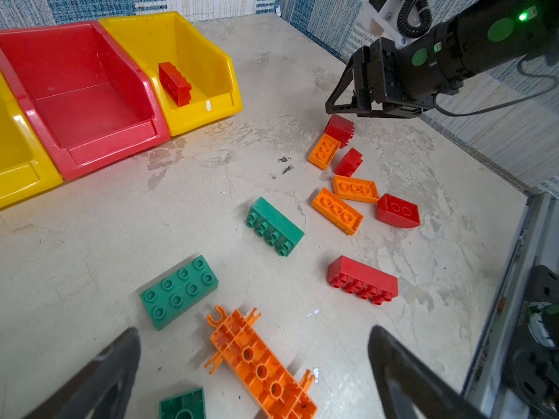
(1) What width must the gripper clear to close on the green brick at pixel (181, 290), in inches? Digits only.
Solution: 1.3
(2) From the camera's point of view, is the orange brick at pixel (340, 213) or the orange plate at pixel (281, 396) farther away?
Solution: orange brick
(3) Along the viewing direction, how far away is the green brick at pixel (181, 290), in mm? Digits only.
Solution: 216
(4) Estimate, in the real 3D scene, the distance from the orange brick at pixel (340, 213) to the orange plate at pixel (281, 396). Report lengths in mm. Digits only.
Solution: 200
